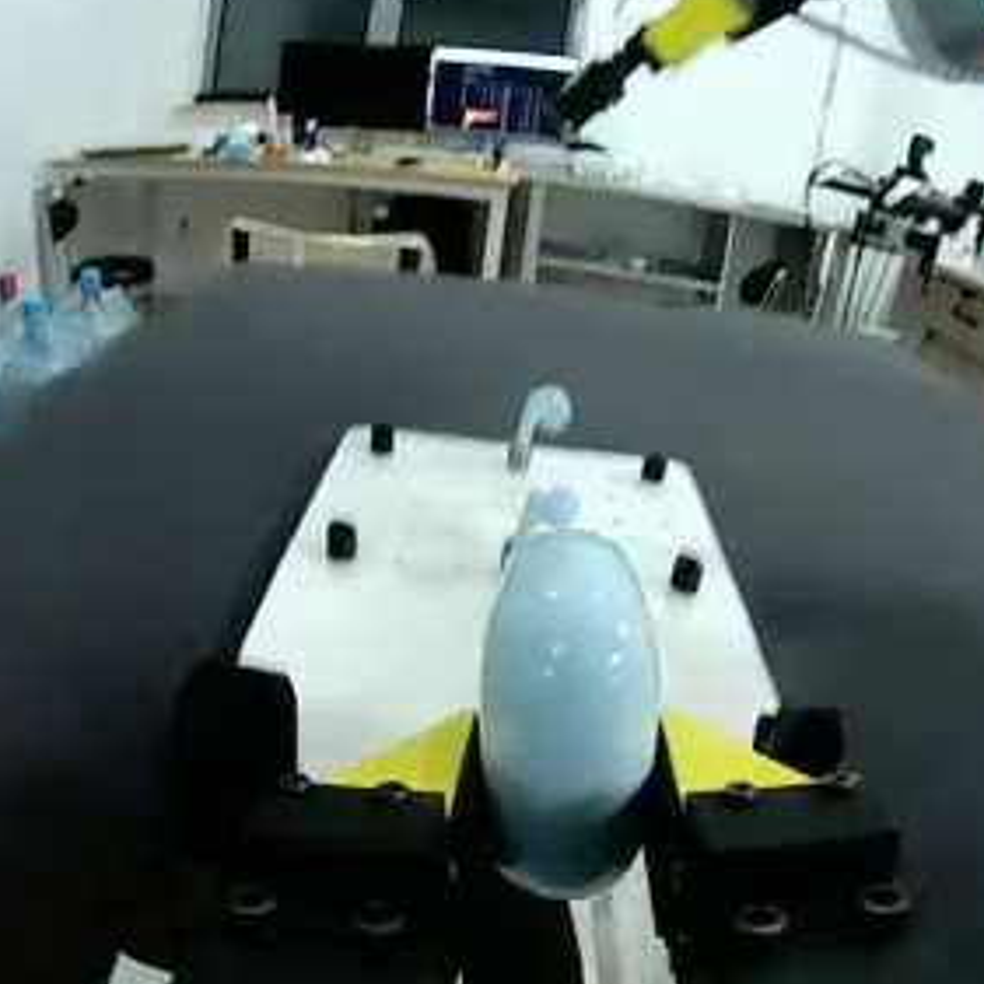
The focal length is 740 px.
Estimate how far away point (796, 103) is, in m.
2.67
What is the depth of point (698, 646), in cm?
22.8
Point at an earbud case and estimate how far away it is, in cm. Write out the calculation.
Position in the image: (569, 684)
Edges: (481, 714), (656, 714)
Span in pixels = 656 - 481 = 175 px
Physical span ~ 2.6 cm
Distance = focal length * physical span / span in pixels = 740 * 2.6 / 175 = 11.0 cm
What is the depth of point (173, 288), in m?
2.77
